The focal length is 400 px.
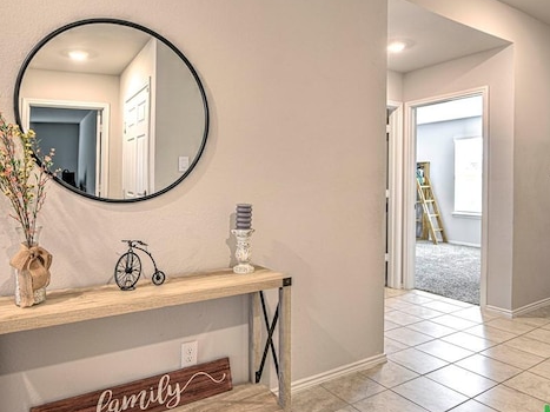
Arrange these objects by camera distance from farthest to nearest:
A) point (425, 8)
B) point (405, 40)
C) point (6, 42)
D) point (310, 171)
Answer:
point (405, 40)
point (425, 8)
point (310, 171)
point (6, 42)

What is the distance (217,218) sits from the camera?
78.5 inches

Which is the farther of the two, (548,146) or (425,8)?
(548,146)

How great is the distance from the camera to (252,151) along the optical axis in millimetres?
2092

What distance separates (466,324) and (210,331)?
2.47 m

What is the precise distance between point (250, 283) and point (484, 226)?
2897mm

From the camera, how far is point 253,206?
2.11 meters

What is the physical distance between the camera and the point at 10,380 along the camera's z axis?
1538 mm

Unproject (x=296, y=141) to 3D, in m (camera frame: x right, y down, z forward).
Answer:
(0.12, -0.36, 2.25)

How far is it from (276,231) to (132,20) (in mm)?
1238

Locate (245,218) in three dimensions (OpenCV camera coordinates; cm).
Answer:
(-14, 6, 191)

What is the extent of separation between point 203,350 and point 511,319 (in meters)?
2.95

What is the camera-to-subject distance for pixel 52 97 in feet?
5.18

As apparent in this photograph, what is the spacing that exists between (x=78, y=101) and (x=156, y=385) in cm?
128

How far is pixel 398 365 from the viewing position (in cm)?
269

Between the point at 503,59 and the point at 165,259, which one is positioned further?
the point at 503,59

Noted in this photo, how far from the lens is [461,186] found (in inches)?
316

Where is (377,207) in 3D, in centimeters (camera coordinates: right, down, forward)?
(66, 1, 263)

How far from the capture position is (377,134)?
2.60 metres

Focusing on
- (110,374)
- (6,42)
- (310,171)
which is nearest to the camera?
(6,42)

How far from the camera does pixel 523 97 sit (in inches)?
144

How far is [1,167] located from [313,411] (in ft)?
6.00

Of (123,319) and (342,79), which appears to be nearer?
(123,319)
